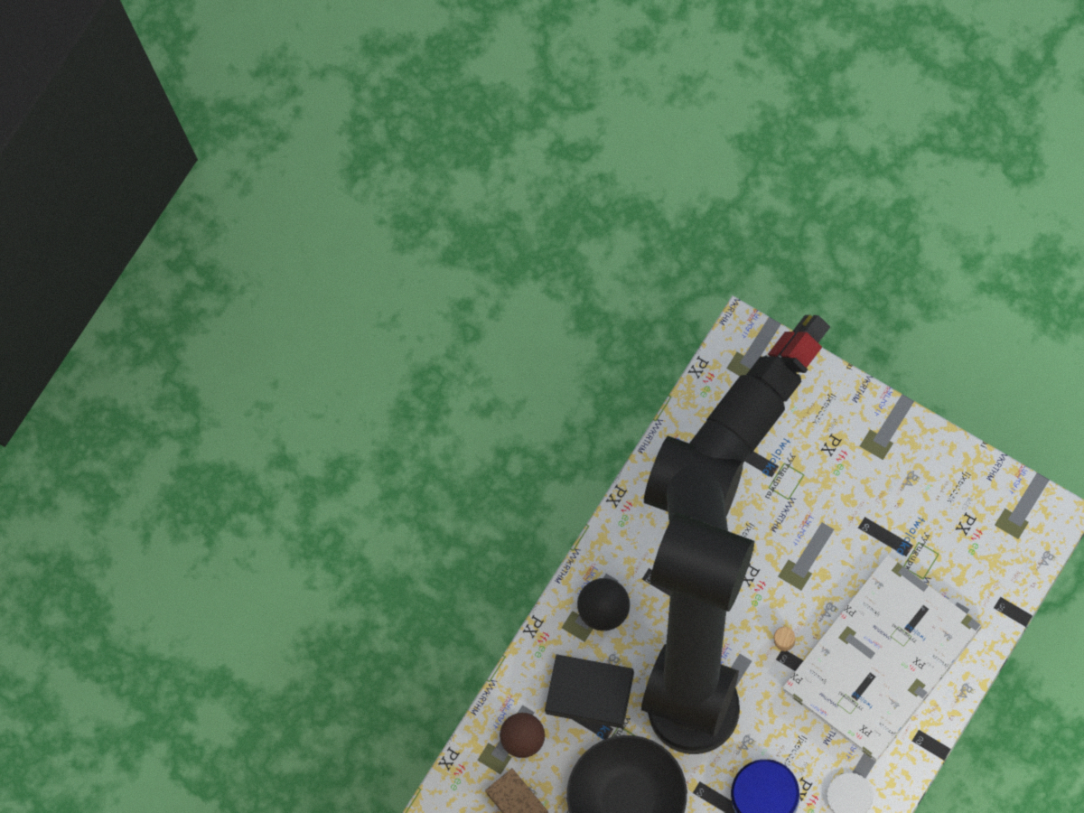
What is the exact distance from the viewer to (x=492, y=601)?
6.059 metres

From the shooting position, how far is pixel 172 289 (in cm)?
621.5

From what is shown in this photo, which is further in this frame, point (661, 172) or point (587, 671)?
point (661, 172)

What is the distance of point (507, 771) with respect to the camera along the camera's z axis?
5276mm

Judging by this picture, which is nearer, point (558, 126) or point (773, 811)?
point (773, 811)

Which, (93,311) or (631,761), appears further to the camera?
(93,311)

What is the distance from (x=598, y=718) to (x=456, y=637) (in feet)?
2.564

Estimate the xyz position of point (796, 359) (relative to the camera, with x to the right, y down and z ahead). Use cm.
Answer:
(30.5, -5.7, 508.6)

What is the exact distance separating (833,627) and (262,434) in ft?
3.816

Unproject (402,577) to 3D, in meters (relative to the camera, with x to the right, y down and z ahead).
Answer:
(-0.200, 0.245, 6.078)

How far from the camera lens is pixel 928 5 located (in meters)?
6.241

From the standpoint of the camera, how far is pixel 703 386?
5424 millimetres

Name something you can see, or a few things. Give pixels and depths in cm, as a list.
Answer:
- ball [522, 734]: 526.8 cm
- cylinder [784, 639]: 530.6 cm

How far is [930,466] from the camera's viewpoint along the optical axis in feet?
17.635

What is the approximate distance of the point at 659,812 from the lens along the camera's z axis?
5.281 metres

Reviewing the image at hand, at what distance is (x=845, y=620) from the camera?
17.420 ft

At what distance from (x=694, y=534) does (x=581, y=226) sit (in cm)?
143.2

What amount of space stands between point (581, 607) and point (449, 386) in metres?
0.902
